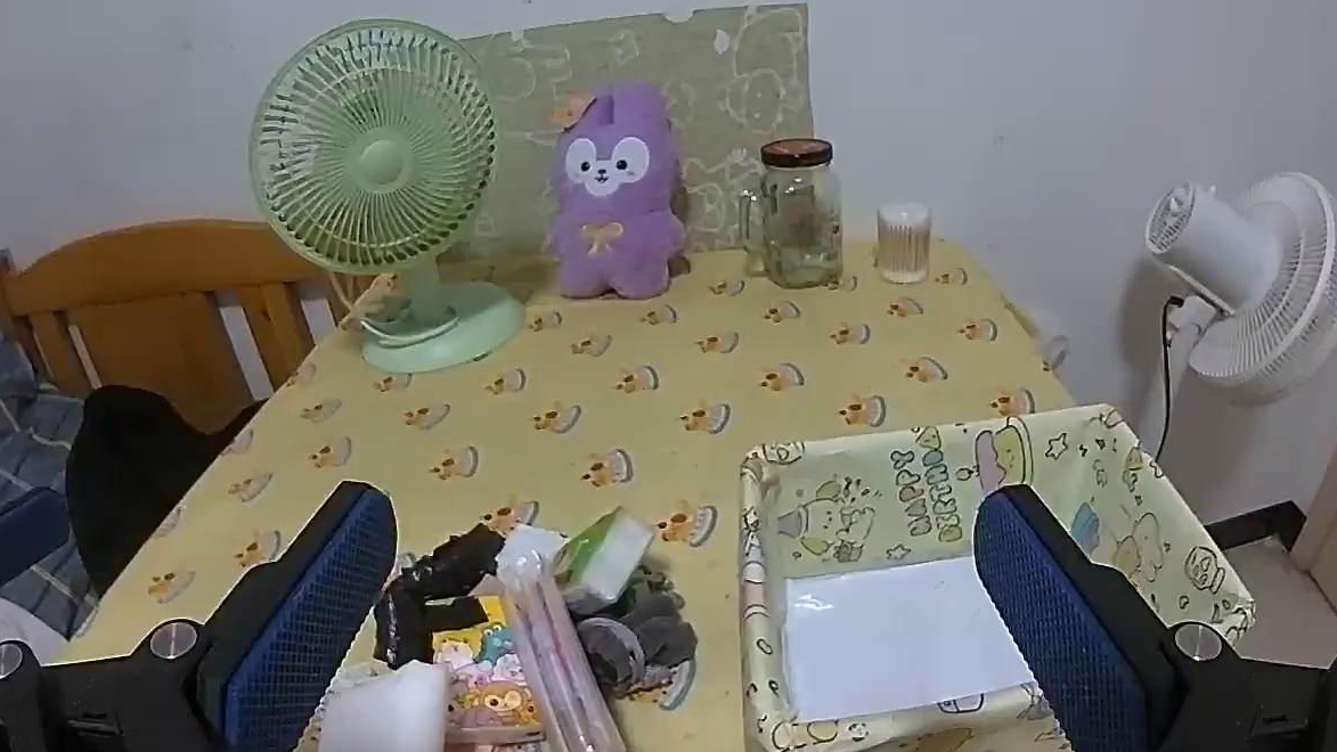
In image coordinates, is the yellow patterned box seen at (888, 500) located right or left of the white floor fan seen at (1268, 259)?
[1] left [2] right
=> 1
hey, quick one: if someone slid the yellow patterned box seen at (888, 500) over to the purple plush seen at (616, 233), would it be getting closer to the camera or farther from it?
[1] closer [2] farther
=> 2
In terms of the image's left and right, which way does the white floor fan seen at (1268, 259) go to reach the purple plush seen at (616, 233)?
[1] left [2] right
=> 1
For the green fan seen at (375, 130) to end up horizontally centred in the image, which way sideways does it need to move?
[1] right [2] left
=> 1
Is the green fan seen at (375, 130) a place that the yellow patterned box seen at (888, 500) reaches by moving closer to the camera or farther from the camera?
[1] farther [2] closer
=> 1
